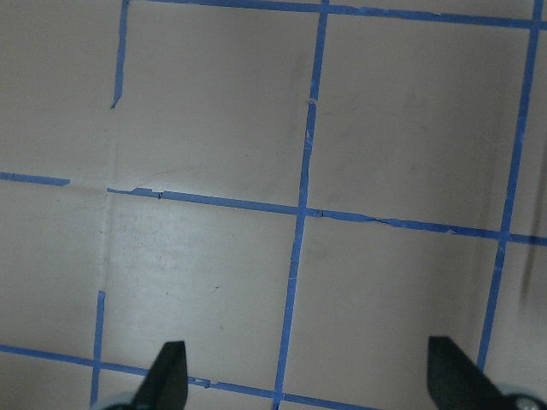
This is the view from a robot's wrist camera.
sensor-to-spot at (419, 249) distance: 19 in.
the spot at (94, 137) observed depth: 20 in.
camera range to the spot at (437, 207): 18 in.
